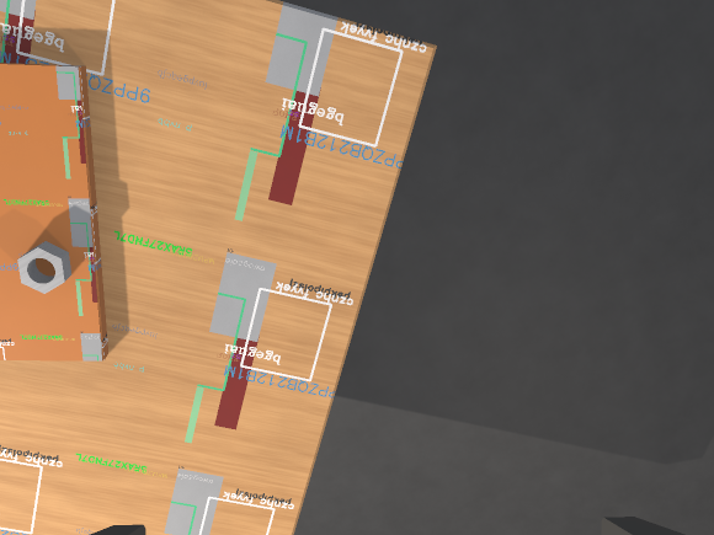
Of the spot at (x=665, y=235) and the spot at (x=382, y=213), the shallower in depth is the spot at (x=382, y=213).
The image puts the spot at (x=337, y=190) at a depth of 0.434 meters.
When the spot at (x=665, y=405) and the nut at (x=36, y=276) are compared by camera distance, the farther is the spot at (x=665, y=405).
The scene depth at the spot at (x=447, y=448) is 1.315 meters.
